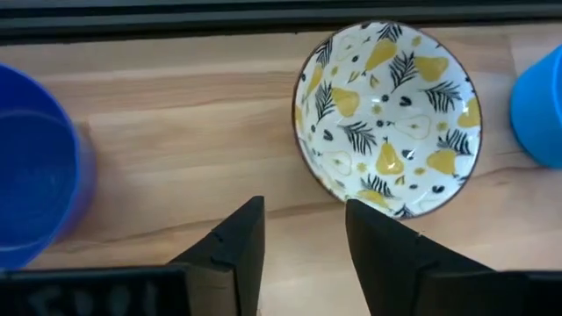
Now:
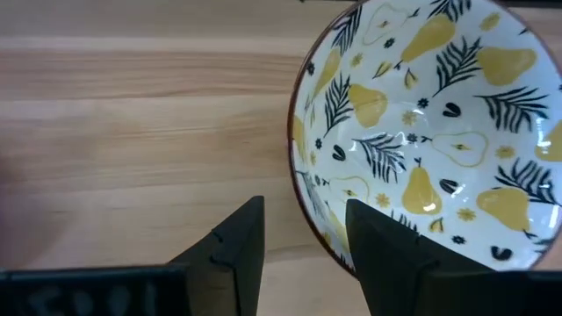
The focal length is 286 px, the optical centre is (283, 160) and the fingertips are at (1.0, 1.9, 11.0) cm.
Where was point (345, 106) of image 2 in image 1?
[330, 103]
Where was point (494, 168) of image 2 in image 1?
[436, 138]
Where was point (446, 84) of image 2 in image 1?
[399, 84]
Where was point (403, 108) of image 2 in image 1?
[371, 102]
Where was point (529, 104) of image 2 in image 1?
[451, 92]
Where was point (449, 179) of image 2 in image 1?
[407, 149]
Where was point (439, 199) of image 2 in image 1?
[401, 164]
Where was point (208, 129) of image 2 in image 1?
[236, 125]
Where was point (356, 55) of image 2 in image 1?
[333, 68]
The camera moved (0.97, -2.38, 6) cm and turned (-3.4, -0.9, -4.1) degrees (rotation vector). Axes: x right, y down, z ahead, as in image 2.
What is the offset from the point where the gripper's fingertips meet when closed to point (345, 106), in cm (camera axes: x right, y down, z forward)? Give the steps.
In image 1: (330, 103)
Lens distortion: small
Corrected for the turn = (330, 103) rotated by (3.4, 0.9, 4.1) degrees = (340, 89)
Shift in y = 89 - 106 = -17 px
Pixels from centre = 89 - 160 = -71 px
Depth = (focal length × move down - pixels from centre × move ahead) / shift = (286 × (-2.38) - (-71) × 6) / (-17) = (-680.68 - (-426)) / (-17) = -254.68 / (-17) = 15.0 cm
Right of the camera = (x - centre x) × depth / focal length = (345 - 283) × 15.0 / 286 = 3.3 cm
Down from the camera = (y - centre y) × depth / focal length = (106 - 160) × 15.0 / 286 = -2.8 cm
From the fingertips = (right, down, depth) - fingertips = (3.3, -2.8, 15.0) - (1.0, 1.9, 11.0) = (2.3, -4.7, 4.0) cm
Is that point where the fingertips would close? no
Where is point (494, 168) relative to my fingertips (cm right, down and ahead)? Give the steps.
In image 1: (436, 138)
Lens distortion: small
Corrected for the turn = (436, 138) rotated by (3.4, 0.9, 4.1) degrees = (444, 132)
Shift in x = 444 - 494 = -50 px
Pixels from centre = 444 - 283 = 161 px
Depth = (focal length × move right - pixels from centre × move ahead) / shift = (286 × 0.97 - 161 × 6) / (-50) = (277.42 - 966) / (-50) = -688.58 / (-50) = 13.8 cm
Right of the camera ≈ 10.4 cm
Down from the camera ≈ 0.4 cm
From the fingertips = (right, down, depth) - fingertips = (10.4, 0.4, 13.8) - (1.0, 1.9, 11.0) = (9.4, -1.5, 2.8) cm
Is that point where the fingertips would close? no
